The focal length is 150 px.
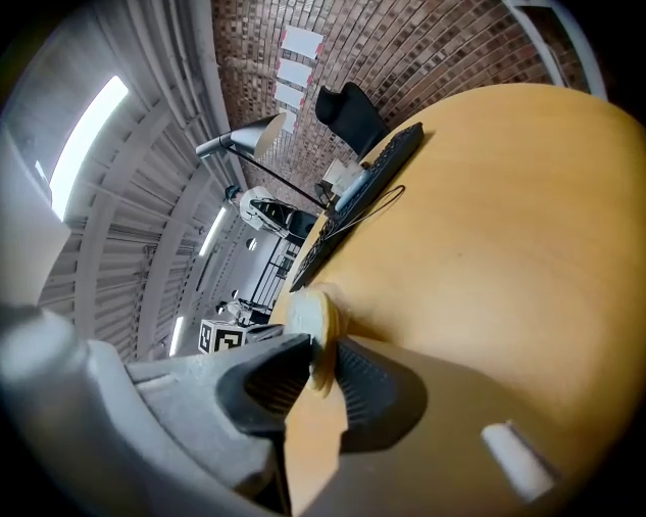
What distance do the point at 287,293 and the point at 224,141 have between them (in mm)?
586

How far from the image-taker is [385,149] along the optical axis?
254 mm

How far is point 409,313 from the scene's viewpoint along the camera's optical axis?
4.25 inches

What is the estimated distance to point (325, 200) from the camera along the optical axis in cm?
269.3

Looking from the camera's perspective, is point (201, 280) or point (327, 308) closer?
point (327, 308)

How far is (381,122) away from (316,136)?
3.487 ft

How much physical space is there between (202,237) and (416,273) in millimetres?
4945

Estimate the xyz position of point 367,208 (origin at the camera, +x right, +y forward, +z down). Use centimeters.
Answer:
(7.9, 25.8, -8.8)

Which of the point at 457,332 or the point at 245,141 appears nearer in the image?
the point at 457,332

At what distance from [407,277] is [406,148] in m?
0.20

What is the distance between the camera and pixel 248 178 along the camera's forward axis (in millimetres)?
3231

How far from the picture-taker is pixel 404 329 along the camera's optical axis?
10.5 cm

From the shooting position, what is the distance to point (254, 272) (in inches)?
185.39

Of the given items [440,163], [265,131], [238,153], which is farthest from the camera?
[238,153]

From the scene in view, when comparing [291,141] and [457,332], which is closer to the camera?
[457,332]

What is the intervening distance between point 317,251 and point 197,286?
213.02 inches

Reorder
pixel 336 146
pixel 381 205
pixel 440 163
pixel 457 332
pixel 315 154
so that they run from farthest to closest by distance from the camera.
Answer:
pixel 315 154, pixel 336 146, pixel 381 205, pixel 440 163, pixel 457 332

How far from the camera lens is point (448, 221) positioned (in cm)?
10.7

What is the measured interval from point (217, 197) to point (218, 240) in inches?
57.64

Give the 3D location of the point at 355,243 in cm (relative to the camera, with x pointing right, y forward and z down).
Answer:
(5.4, 25.2, -2.5)

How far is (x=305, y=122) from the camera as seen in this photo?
132.7cm

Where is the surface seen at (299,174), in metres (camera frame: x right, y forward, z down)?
(-0.396, 2.386, -1.419)

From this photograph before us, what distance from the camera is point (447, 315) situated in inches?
3.15
